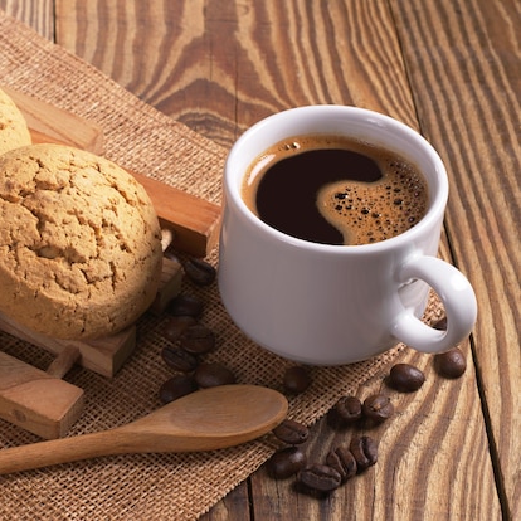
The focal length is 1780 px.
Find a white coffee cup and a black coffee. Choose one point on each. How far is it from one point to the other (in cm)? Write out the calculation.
White coffee cup: at (329, 274), depth ≈ 58.1 cm
Black coffee: at (335, 190), depth ≈ 60.9 cm
Gap across the image ≈ 2.9 cm
Depth gap = 60.9 - 58.1 = 2.8 cm
Straight-line distance = sqrt(gap across the image^2 + depth gap^2) = sqrt(2.9^2 + 2.8^2) = 4.0 cm
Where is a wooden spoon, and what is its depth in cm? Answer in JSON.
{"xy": [141, 434], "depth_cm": 59.4}
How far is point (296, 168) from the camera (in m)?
0.620
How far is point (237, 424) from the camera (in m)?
0.597
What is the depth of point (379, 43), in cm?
79.0
